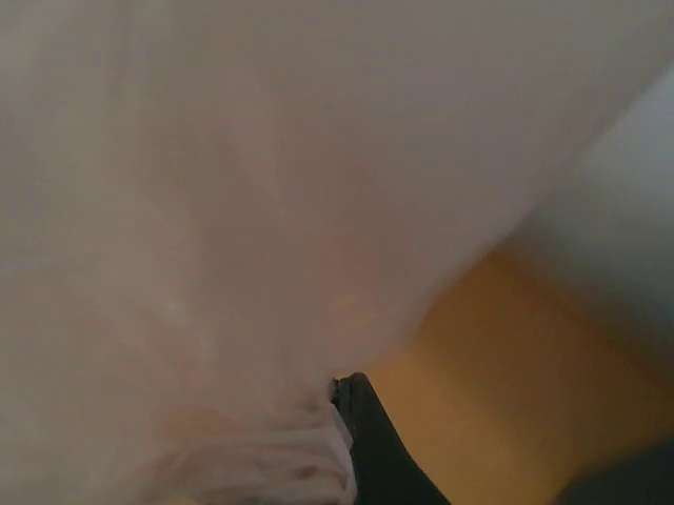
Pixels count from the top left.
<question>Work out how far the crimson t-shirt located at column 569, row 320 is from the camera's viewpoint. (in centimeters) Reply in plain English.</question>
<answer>There isn't a crimson t-shirt in this view.</answer>
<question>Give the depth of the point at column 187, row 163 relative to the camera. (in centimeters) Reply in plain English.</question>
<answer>I'd estimate 25.2 centimetres.</answer>
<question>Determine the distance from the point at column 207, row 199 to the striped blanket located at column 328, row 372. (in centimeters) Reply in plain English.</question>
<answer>No striped blanket in view, so I can't say.</answer>
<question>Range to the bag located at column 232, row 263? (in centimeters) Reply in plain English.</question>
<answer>The depth is 24.9 centimetres.</answer>
